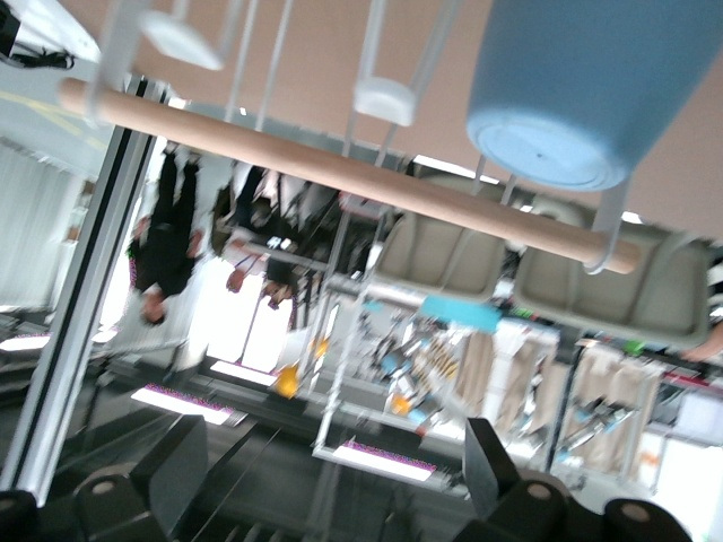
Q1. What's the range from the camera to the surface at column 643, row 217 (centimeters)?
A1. About 57.3 cm

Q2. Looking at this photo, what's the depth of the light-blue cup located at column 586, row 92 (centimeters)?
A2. About 11.1 cm

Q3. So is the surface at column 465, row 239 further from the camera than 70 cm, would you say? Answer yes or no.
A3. Yes

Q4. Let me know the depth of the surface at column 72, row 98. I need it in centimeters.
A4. About 17.6 cm

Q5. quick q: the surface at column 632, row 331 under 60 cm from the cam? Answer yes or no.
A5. No

